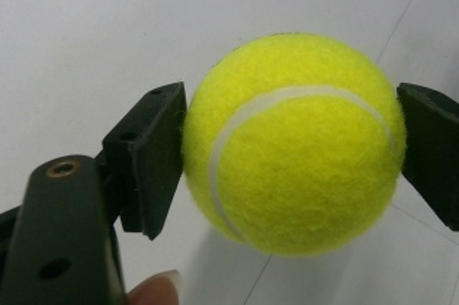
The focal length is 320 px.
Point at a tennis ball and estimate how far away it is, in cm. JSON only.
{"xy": [294, 131], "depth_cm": 7.8}
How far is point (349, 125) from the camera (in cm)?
8.0
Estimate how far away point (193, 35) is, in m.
0.207
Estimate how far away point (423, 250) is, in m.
0.171
